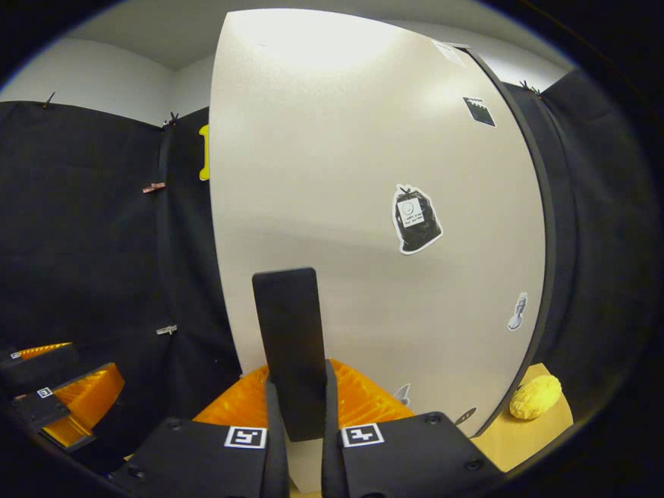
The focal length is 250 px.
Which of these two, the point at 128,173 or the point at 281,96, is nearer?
the point at 281,96

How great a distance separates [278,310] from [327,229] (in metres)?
0.053

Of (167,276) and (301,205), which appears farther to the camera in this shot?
(167,276)

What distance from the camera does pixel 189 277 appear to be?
784mm

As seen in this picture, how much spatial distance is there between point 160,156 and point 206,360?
100.0cm

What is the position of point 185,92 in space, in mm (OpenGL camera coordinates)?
(-656, 865, -766)

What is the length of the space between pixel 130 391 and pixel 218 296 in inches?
31.58

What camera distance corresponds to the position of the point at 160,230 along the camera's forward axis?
0.760 metres

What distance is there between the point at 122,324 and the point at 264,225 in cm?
113.6

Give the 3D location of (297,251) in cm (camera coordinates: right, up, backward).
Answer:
(-1.8, -0.2, -12.7)

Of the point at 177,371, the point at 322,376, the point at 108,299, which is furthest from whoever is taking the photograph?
the point at 177,371

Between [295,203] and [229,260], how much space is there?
0.051 meters

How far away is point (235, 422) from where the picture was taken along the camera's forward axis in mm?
67

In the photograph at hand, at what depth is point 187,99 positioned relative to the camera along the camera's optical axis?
2.530 feet

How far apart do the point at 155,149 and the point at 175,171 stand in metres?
0.194

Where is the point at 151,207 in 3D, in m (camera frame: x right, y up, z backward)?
(-0.702, 0.192, -0.750)

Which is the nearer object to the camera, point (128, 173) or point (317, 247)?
point (317, 247)

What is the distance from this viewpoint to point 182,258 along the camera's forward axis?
77.7 cm

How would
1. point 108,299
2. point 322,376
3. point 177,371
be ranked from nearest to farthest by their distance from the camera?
point 322,376, point 108,299, point 177,371

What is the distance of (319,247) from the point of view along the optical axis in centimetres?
12.8

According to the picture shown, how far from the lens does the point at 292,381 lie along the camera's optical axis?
11.0cm

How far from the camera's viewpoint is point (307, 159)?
0.126 meters

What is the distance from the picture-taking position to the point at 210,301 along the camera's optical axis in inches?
31.56
